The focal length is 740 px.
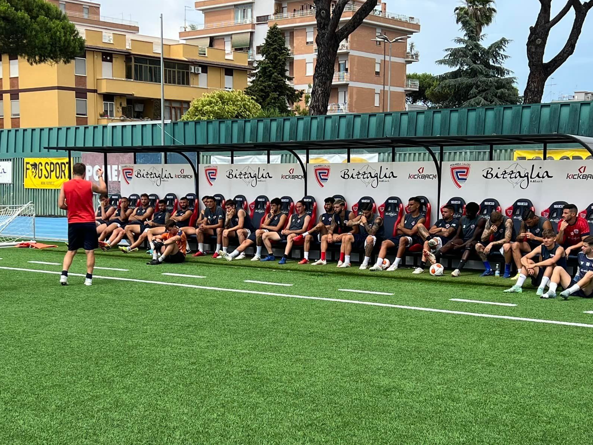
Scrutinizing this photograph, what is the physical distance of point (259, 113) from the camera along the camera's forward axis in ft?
150

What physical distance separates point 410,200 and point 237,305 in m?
5.25

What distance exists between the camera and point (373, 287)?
11.4 metres

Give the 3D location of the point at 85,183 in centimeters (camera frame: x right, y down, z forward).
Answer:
(-309, -57, 1072)

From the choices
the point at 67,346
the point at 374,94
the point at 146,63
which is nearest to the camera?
the point at 67,346

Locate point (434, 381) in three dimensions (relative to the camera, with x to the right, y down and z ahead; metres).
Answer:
(1.12, 1.29, 6.08)

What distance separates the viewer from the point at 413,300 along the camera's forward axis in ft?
33.3

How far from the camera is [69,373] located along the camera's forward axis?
20.2ft

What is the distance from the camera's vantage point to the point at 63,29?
136ft

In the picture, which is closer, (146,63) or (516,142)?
(516,142)

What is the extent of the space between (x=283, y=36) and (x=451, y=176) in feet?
143

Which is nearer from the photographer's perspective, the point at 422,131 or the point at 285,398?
the point at 285,398

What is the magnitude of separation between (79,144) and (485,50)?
34.2 metres

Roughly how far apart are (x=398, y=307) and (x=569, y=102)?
1105cm

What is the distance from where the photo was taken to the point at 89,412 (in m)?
5.16

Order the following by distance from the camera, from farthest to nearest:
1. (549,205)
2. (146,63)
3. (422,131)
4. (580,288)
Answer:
(146,63), (422,131), (549,205), (580,288)

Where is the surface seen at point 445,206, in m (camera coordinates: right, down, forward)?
(2.66, -0.28, 13.39)

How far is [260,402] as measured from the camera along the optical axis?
5.46m

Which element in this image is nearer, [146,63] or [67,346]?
[67,346]

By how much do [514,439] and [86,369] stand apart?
3525mm

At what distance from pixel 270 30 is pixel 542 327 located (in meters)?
48.7

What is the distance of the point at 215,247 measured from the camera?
16279 millimetres

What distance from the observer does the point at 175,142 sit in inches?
991
